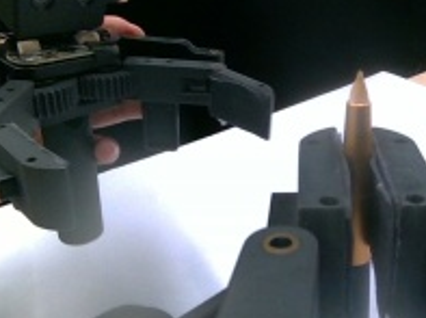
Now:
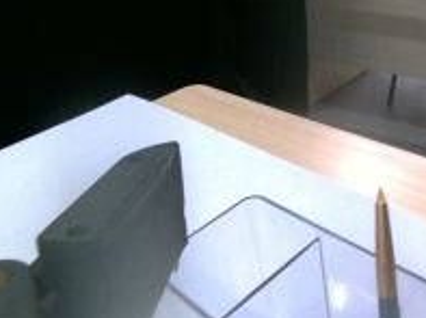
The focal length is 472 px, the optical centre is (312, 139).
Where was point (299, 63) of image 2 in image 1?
out of view
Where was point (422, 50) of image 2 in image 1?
out of view
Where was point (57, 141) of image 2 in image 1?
[327, 108]
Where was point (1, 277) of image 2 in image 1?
on the gripper
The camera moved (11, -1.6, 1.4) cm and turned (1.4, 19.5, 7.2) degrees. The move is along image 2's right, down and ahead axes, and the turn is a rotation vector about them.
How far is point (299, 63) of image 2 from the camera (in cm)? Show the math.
Same point in image 1: out of view, so can't triangulate
Estimated depth ≈ 143.2 cm
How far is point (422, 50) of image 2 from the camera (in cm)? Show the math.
Same point in image 1: out of view, so can't triangulate
Estimated depth ≈ 158.0 cm
